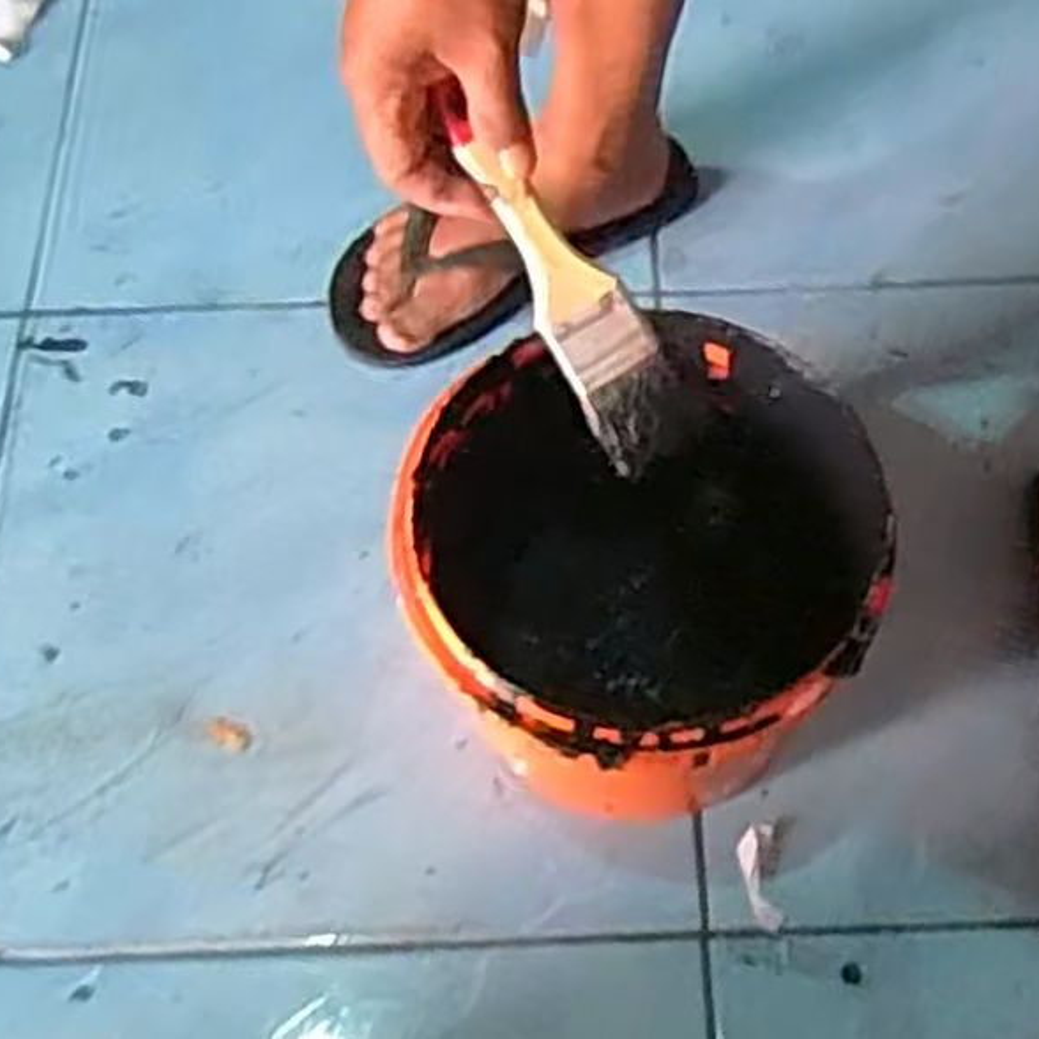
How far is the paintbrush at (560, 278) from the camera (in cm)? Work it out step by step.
Edge pixels: (447, 83), (651, 459)
Actual size parallel to the image plane ~ 16.7 cm
Size in the image = sqrt((651 - 447)**2 + (459 - 83)**2) = 428 px
Focal length ~ 1400 px
Depth = focal length * actual size / size in the image = 1400 * 16.7 / 428 = 54.6 cm
